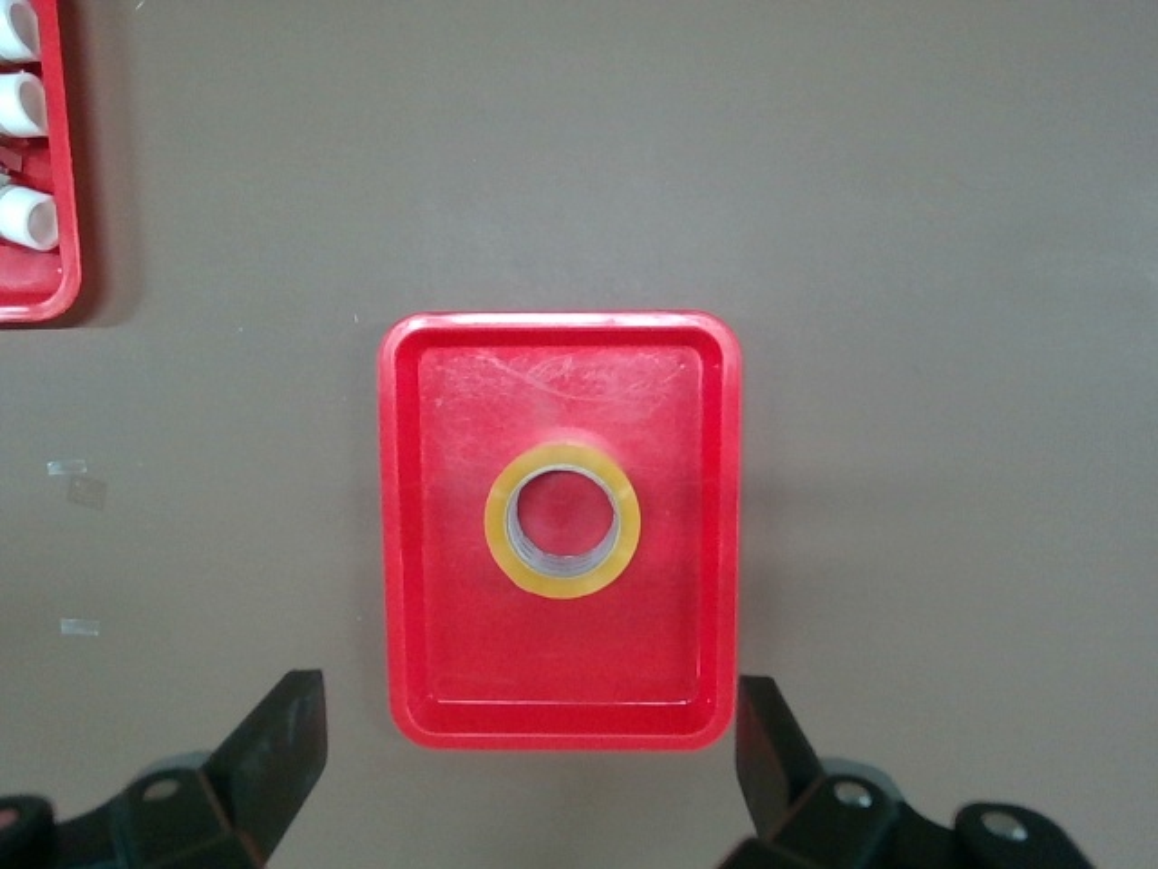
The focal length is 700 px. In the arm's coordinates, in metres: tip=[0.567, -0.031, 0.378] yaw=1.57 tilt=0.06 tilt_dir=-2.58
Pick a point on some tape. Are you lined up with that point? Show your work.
Tape: pixel (549, 574)
Going straight down, the gripper lands at: (580, 481)
Offset right in the image ~ -0.022 m
Offset up in the image ~ -0.061 m
Image right, in the arm's axes = (cos(yaw), sin(yaw)) = (cos(1.57), sin(1.57)) = (0.001, 1.000)
Image up, in the arm's axes = (-sin(yaw), cos(yaw)) = (-1.000, 0.001)
Move = offset right * image right + offset up * image up = -0.022 * (0.001, 1.000) + (-0.061) * (-1.000, 0.001) = (0.061, -0.022) m
New position = tip + move = (0.567, -0.031) + (0.061, -0.022) = (0.628, -0.053) m
Length of the move = sqrt(0.061**2 + (-0.022)**2) = 0.065 m
Lined up (within 0.02 m)? 0.065 >= 0.02, so no
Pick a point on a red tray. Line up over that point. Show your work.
Red tray: pixel (625, 661)
Going straight down, the gripper lands at: (580, 481)
Offset right in the image ~ 0.034 m
Offset up in the image ~ -0.147 m
Image right, in the arm's axes = (cos(yaw), sin(yaw)) = (cos(1.57), sin(1.57)) = (0.001, 1.000)
Image up, in the arm's axes = (-sin(yaw), cos(yaw)) = (-1.000, 0.001)
Move = offset right * image right + offset up * image up = 0.034 * (0.001, 1.000) + (-0.147) * (-1.000, 0.001) = (0.147, 0.034) m
New position = tip + move = (0.567, -0.031) + (0.147, 0.034) = (0.714, 0.003) m
Length of the move = sqrt(0.147**2 + 0.034**2) = 0.151 m
Lined up to begin with (within 0.02 m)? 0.151 >= 0.02, so no
